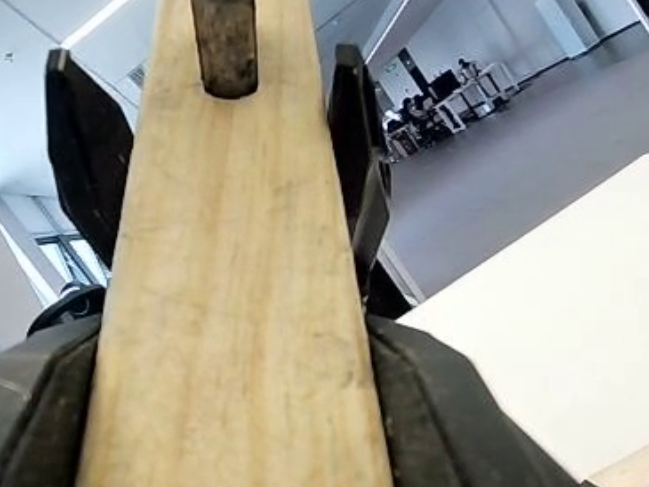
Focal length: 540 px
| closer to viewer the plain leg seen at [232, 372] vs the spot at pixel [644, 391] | The plain leg seen at [232, 372]. |
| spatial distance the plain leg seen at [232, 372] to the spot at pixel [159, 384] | 10 millimeters. |
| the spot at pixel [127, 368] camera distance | 73 millimeters. |
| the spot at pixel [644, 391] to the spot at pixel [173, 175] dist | 395 millimeters. |
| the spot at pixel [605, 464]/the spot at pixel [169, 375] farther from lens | The spot at pixel [605, 464]. |
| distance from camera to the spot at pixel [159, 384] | 72 millimeters. |
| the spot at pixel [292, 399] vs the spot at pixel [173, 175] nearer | The spot at pixel [292, 399]. |
